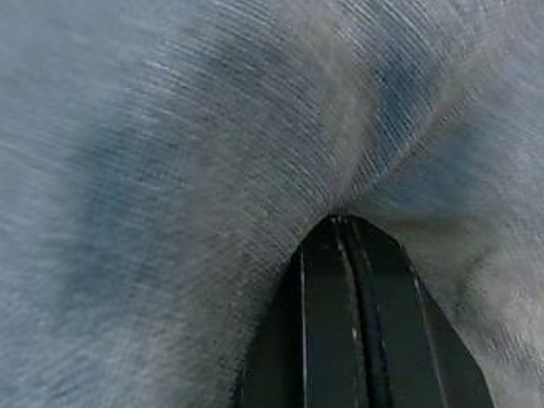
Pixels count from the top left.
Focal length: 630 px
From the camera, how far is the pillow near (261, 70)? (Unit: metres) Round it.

0.07 metres

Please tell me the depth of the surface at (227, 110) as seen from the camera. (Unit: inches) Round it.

3 inches

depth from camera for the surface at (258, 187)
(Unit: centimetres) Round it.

8 centimetres

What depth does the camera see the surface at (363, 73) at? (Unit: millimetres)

84 millimetres

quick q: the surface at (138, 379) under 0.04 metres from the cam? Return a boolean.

False

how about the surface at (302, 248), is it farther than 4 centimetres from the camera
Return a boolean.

True

